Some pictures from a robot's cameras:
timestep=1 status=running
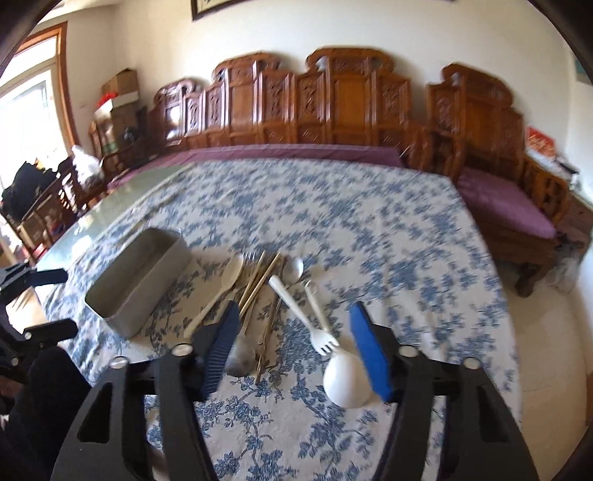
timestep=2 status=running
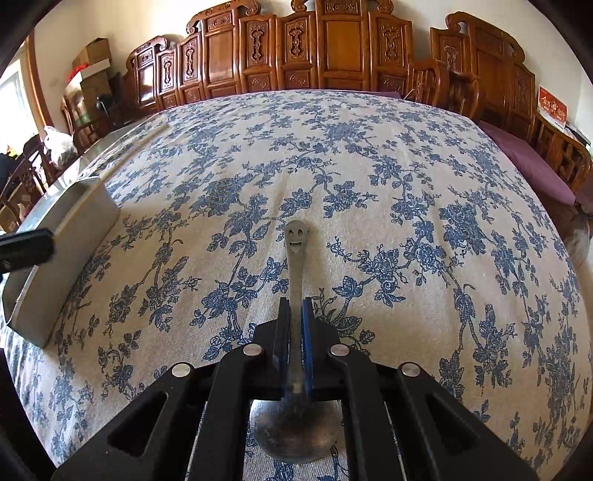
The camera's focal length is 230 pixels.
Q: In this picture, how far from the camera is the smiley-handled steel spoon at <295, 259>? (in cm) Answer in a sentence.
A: Seen from the camera, the smiley-handled steel spoon at <295, 259> lies at a depth of 16 cm.
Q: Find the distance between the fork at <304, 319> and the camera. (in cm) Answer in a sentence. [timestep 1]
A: The fork at <304, 319> has a depth from the camera of 28 cm.
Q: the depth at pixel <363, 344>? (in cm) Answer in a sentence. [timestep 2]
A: The camera is separated from pixel <363, 344> by 11 cm.
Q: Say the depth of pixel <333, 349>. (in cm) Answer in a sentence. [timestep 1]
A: Judging by eye, pixel <333, 349> is 24 cm from the camera.
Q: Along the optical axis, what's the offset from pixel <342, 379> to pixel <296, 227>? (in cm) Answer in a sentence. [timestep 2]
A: Relative to pixel <342, 379>, pixel <296, 227> is further back by 11 cm.
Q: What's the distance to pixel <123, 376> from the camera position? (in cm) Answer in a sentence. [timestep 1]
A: The range from the camera to pixel <123, 376> is 5 cm.
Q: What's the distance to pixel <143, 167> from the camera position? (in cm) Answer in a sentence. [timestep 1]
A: The range from the camera to pixel <143, 167> is 145 cm.
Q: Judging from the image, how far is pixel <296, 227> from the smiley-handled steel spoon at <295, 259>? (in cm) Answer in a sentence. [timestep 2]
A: Measured point to point, pixel <296, 227> and the smiley-handled steel spoon at <295, 259> are 3 cm apart.
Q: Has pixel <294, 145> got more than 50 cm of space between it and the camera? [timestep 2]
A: Nope
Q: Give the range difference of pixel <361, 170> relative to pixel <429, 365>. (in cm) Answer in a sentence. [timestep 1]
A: From the camera, pixel <361, 170> is more distant than pixel <429, 365> by 58 cm.
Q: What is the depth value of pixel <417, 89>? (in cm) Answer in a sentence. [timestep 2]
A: The distance between the lens and pixel <417, 89> is 66 cm.
